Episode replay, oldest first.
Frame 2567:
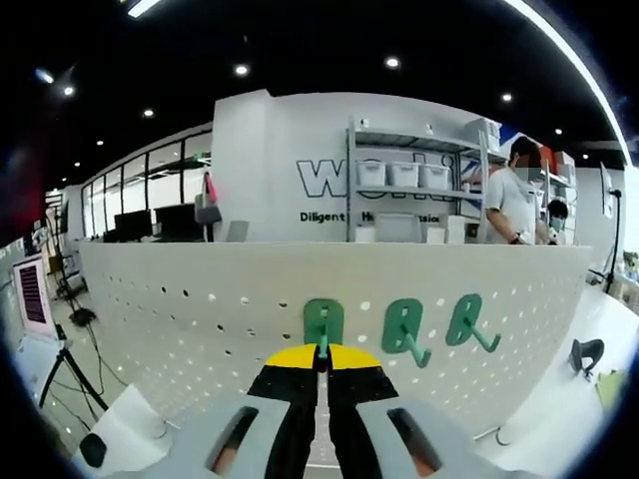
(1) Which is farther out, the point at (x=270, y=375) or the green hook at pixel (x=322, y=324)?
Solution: the green hook at pixel (x=322, y=324)
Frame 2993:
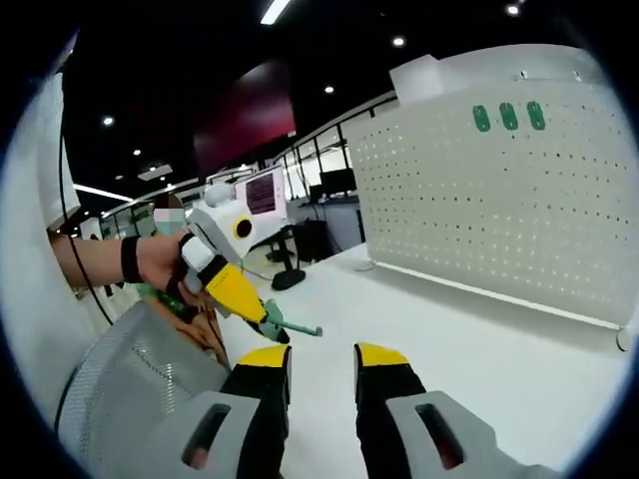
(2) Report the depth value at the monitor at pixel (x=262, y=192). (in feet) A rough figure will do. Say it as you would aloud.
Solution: three feet
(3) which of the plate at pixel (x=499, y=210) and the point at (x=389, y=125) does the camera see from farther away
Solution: the point at (x=389, y=125)
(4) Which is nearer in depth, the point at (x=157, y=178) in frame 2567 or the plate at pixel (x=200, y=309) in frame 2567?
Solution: the plate at pixel (x=200, y=309) in frame 2567
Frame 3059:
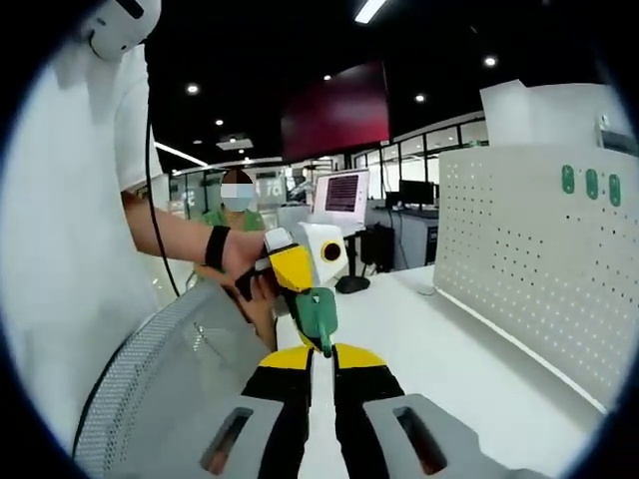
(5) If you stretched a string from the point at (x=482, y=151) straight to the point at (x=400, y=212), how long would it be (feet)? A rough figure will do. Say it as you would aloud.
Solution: eight feet
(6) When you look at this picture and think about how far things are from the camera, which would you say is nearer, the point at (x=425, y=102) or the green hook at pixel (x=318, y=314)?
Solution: the green hook at pixel (x=318, y=314)
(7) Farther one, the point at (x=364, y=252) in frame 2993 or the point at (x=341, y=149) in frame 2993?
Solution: the point at (x=341, y=149) in frame 2993
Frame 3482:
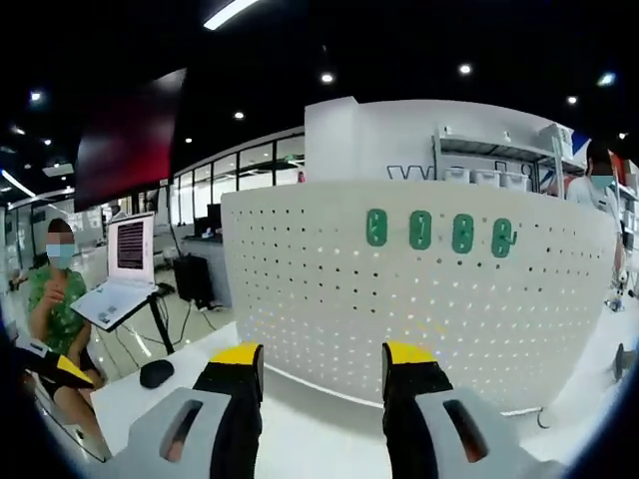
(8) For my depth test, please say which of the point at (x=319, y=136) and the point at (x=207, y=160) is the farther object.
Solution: the point at (x=207, y=160)
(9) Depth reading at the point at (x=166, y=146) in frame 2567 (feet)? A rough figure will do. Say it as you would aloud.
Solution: nine feet
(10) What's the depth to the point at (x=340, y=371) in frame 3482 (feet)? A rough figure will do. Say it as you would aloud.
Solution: one foot
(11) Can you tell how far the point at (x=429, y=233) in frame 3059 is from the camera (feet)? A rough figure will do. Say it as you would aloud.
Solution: seven feet
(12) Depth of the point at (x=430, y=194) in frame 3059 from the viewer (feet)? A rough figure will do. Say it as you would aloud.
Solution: nine feet
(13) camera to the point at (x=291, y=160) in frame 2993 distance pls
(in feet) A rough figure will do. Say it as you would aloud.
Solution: twenty feet
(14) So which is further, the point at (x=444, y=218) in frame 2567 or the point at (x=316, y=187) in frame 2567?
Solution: the point at (x=316, y=187) in frame 2567
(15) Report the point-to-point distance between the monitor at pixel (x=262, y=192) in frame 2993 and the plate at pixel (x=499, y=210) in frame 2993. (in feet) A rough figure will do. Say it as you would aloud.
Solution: three feet
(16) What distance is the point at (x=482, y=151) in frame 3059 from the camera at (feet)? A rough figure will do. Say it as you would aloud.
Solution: one foot
